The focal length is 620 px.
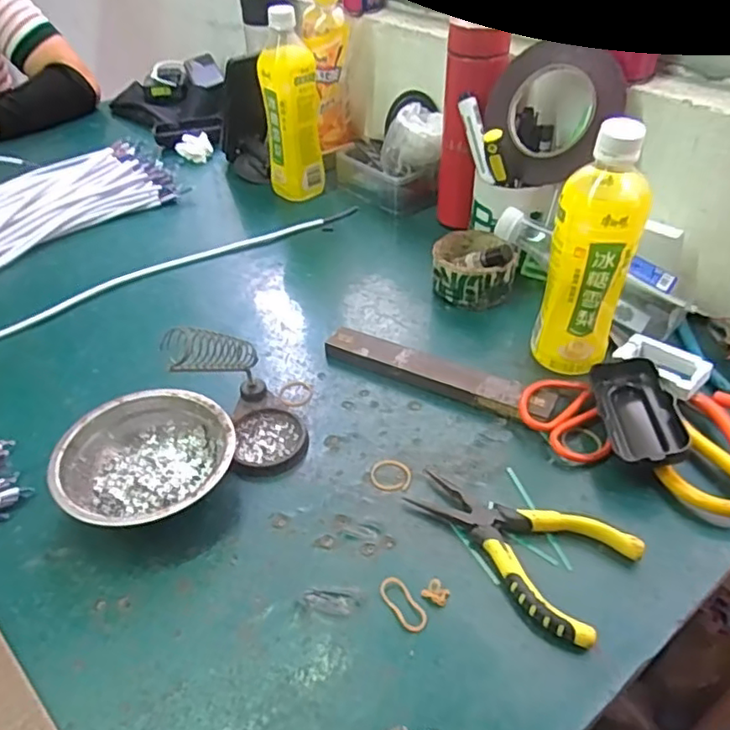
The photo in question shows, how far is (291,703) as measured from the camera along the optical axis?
34.5 cm

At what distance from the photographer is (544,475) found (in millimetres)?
467

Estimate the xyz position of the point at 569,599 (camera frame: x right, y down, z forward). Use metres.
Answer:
(0.129, 0.148, 0.393)

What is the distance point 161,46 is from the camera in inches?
50.60

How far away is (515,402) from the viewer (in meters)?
0.501

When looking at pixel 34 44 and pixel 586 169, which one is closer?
pixel 586 169

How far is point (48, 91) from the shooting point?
3.158ft

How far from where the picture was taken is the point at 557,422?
48.6cm

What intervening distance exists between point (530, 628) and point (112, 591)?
0.266 m

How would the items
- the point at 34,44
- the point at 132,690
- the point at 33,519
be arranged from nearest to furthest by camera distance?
the point at 132,690 → the point at 33,519 → the point at 34,44

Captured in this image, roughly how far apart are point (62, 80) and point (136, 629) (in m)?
0.921

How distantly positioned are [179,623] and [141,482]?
0.108m

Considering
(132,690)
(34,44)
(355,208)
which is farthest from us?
(34,44)

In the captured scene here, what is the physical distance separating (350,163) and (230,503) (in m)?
0.507

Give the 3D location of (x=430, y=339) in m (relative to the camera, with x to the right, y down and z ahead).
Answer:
(0.061, -0.024, 0.589)

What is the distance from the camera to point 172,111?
1001mm

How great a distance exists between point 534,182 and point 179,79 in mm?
710

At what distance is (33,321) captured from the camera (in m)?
0.614

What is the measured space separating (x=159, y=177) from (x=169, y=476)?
489 mm

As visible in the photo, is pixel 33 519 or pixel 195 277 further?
pixel 195 277

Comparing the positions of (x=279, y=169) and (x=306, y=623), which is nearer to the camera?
(x=306, y=623)

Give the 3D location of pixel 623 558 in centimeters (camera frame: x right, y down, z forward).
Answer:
(17.0, 12.8, 41.2)

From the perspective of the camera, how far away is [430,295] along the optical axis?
0.642 metres
